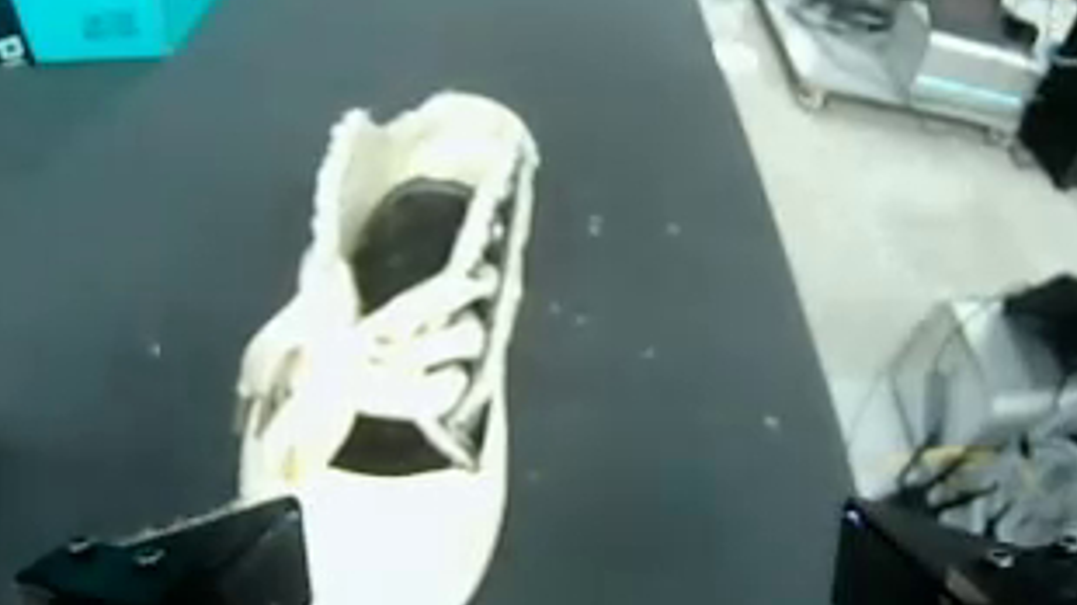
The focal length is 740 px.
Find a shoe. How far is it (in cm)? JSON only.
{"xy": [376, 418], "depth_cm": 23.0}
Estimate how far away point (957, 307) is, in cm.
103.5
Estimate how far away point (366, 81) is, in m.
0.467
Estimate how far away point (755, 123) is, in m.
1.886
